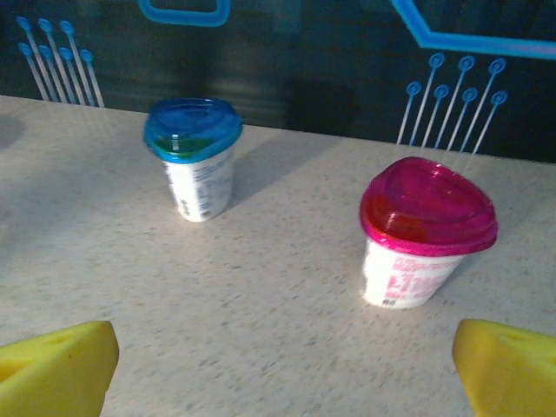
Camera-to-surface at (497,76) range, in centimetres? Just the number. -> 43.5
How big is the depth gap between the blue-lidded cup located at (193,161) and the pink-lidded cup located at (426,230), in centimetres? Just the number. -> 7.9
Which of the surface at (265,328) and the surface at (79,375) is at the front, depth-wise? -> surface at (79,375)
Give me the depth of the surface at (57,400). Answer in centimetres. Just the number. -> 7.1
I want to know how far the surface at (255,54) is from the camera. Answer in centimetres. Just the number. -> 48.0
